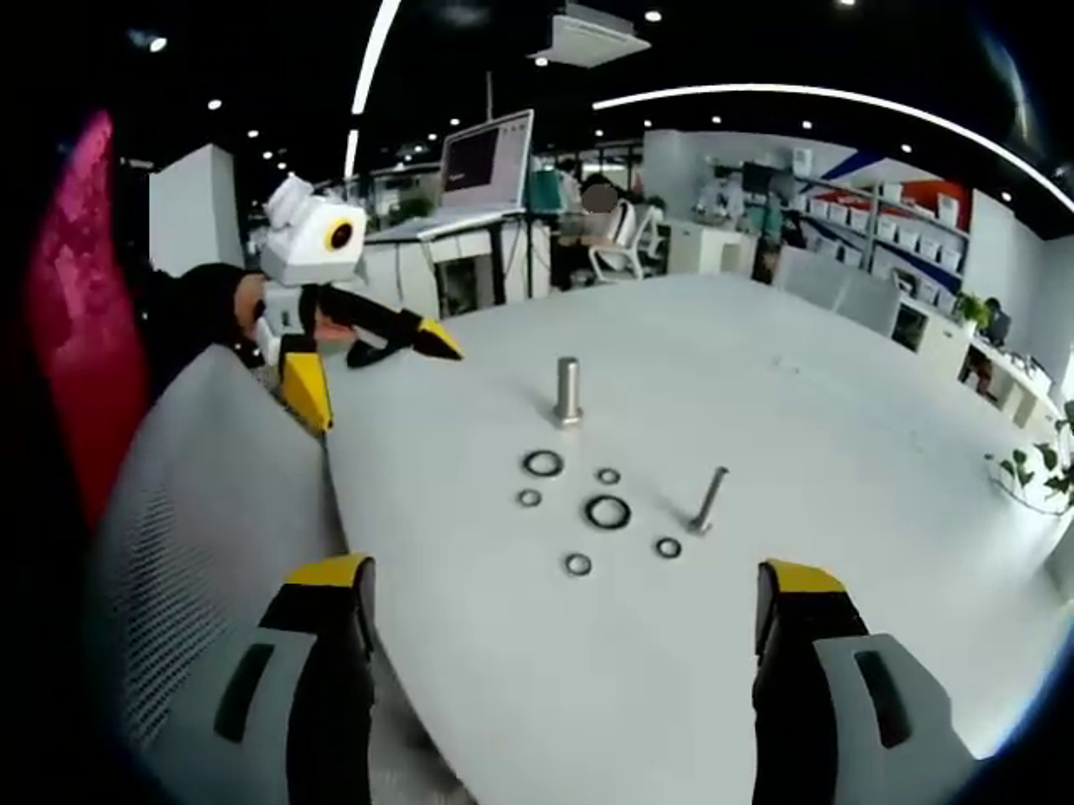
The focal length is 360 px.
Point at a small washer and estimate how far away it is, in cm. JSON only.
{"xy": [609, 512], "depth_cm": 25.1}
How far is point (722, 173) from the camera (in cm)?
284.3
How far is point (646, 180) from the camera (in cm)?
352.6
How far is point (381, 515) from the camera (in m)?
0.25
